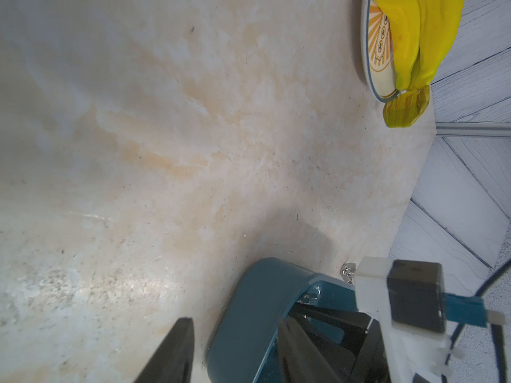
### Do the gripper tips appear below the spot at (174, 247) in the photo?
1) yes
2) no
1

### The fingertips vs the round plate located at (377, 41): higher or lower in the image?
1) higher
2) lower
2

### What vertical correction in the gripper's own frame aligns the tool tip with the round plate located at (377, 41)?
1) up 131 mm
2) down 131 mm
1

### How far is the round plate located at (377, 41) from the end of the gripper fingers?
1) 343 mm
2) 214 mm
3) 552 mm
1

